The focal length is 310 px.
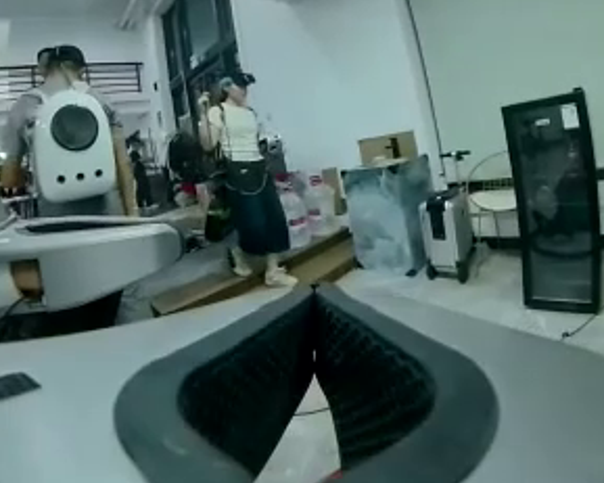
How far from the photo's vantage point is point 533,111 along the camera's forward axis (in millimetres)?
1143

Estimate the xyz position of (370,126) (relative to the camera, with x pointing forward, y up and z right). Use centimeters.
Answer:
(273.9, 104.4, 65.1)

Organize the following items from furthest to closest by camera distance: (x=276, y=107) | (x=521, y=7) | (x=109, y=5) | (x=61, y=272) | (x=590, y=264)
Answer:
(x=109, y=5), (x=276, y=107), (x=521, y=7), (x=590, y=264), (x=61, y=272)

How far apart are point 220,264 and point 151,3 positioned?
673.9 cm

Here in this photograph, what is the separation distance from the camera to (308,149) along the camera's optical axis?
343.7 centimetres

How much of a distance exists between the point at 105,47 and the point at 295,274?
746.0 cm

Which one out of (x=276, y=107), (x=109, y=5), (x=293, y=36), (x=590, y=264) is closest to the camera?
(x=590, y=264)

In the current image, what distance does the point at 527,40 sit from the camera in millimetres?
1651

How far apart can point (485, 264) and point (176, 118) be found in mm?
6859

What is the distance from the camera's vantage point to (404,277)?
7.709 ft

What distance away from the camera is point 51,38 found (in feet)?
16.521

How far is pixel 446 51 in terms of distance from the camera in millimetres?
2125

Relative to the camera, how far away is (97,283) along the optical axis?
0.470 ft

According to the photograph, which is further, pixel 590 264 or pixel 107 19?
pixel 107 19

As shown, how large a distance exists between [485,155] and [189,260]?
8.719 ft

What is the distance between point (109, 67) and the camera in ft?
19.950

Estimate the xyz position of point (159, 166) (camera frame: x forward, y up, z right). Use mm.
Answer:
(6854, 1587, -3326)

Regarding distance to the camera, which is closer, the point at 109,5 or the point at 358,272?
the point at 358,272

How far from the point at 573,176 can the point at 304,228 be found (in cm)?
214.5

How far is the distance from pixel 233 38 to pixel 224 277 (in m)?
3.838

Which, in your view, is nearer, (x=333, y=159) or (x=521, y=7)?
(x=521, y=7)

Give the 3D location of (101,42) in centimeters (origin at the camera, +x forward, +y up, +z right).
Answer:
(579.5, 438.0, -501.9)

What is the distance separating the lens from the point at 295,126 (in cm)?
345.2
